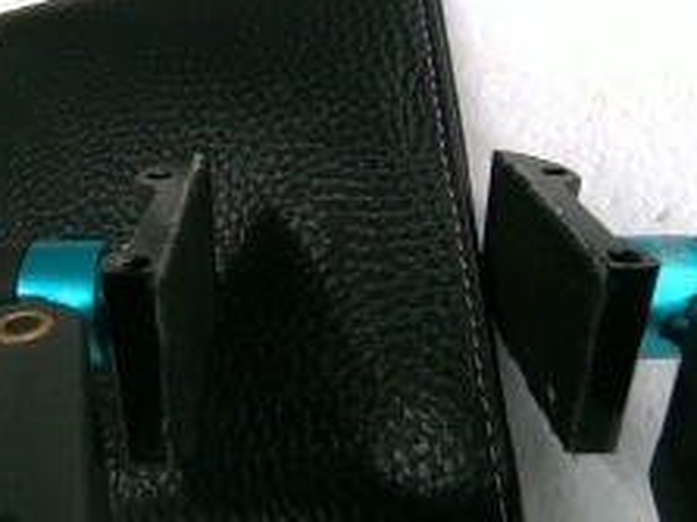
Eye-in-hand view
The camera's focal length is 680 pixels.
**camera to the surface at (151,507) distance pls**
It's about 0.092m away.

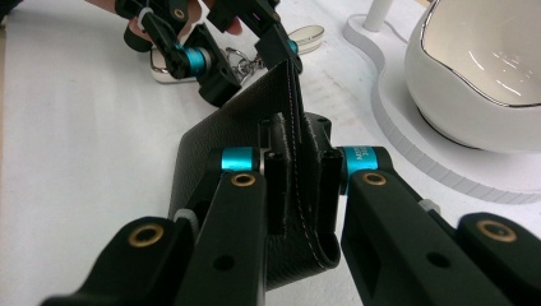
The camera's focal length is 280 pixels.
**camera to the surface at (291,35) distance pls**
It's about 0.277m away.

